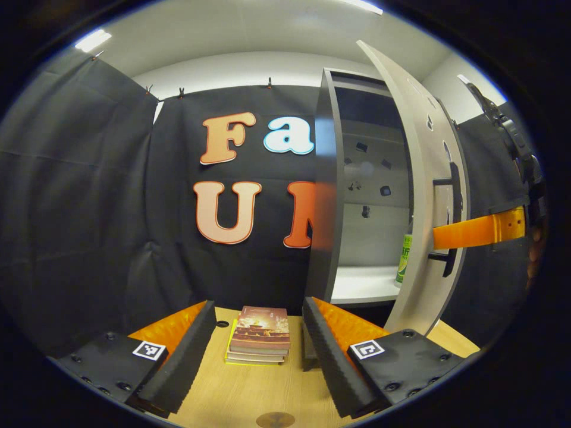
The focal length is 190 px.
From this vantage point, how far off is pixel column 341, row 286?
[A] 74.8 centimetres [B] 42.5 centimetres [C] 131.8 centimetres [D] 24.1 centimetres
Answer: [B] 42.5 centimetres
please estimate depth for the cabinet shelf at column 361, row 291
[A] 61.2 centimetres [B] 38.5 centimetres
Answer: [B] 38.5 centimetres
What's the depth to the bottle at column 404, row 258?
[A] 41.2 centimetres [B] 19.5 centimetres
Answer: [A] 41.2 centimetres
nearer the camera? pixel column 364, row 166 or pixel column 216, row 345
[A] pixel column 364, row 166 [B] pixel column 216, row 345
Answer: [B] pixel column 216, row 345
Looking at this photo, is pixel column 242, row 335 or pixel column 313, row 252 farther from where the picture was taken?
[A] pixel column 313, row 252 [B] pixel column 242, row 335
Answer: [A] pixel column 313, row 252
Checking: how far is pixel column 166, row 230 from my camera right now?
[A] 45.7 centimetres [B] 80.6 centimetres
Answer: [B] 80.6 centimetres
